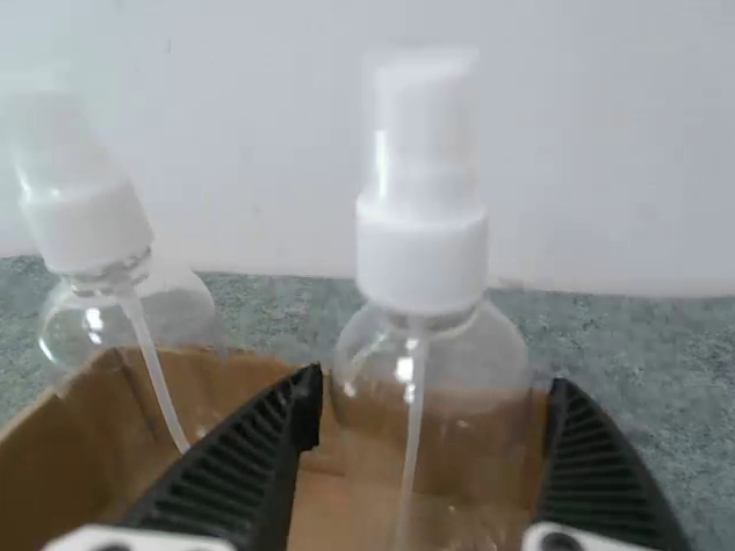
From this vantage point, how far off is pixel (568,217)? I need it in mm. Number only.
358
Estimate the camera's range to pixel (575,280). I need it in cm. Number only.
38.9
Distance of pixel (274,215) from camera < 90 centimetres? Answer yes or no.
yes
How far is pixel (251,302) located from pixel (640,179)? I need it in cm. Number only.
29.2
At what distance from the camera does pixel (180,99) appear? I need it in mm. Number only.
374
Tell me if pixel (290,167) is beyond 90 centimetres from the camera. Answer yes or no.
no
